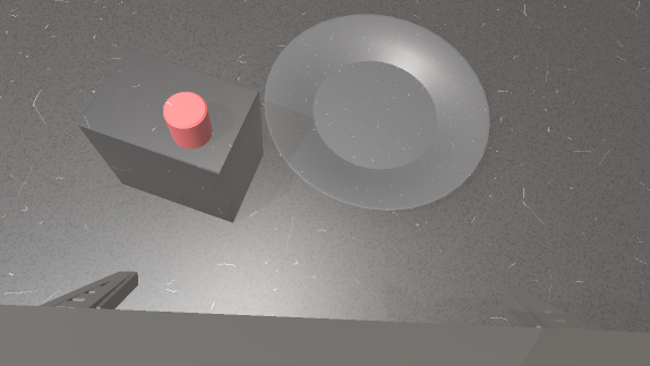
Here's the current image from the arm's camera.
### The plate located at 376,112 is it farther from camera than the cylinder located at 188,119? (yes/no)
Yes.

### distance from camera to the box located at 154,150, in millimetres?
298 mm.

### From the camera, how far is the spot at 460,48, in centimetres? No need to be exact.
48 cm.

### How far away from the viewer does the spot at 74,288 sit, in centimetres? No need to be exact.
35 cm.

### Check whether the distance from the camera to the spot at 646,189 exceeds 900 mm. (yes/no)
No.

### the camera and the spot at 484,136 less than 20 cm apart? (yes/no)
No.

